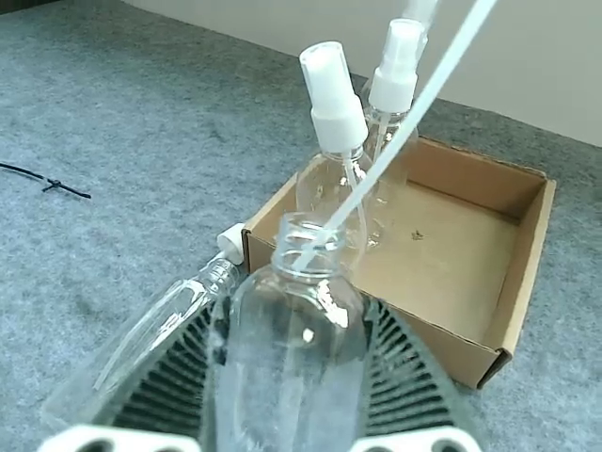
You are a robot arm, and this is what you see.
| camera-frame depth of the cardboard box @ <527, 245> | 257 millimetres. |
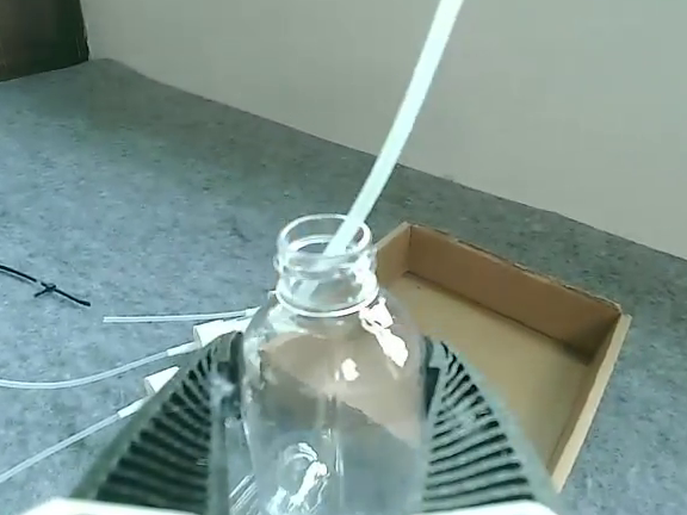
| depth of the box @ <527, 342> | 345 millimetres. |
